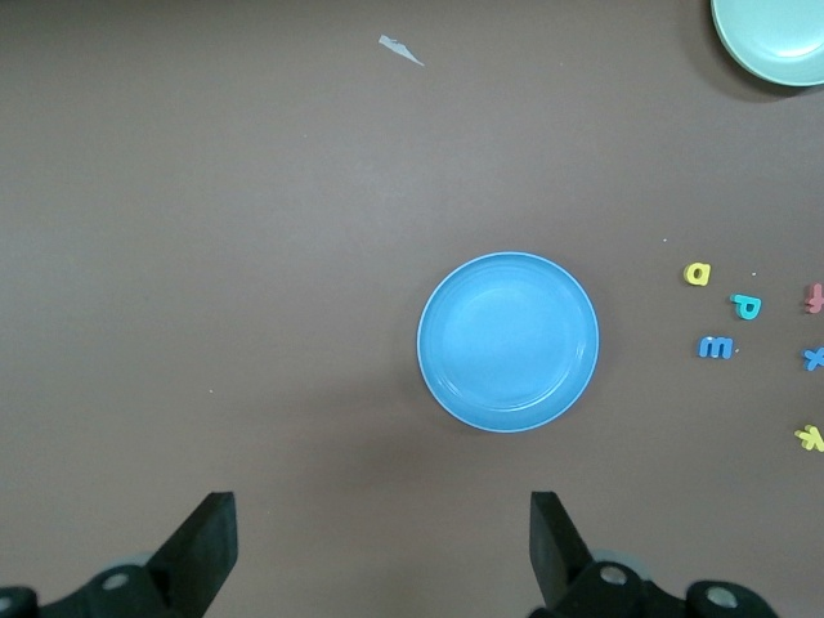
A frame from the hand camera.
**Question:** Would a 0.24 meters advance of the TCP along its approach vector fall short of the blue plate seen at [507, 331]?
**Answer:** yes

**Question:** Can you confirm the blue plate seen at [507, 331] lies to the right of the end effector?
**Answer:** yes

**Question:** What's the image-vertical offset of the blue plate seen at [507, 331] from the gripper's line in the wrist camera? No need to be exact.
**Answer:** up 0.01 meters

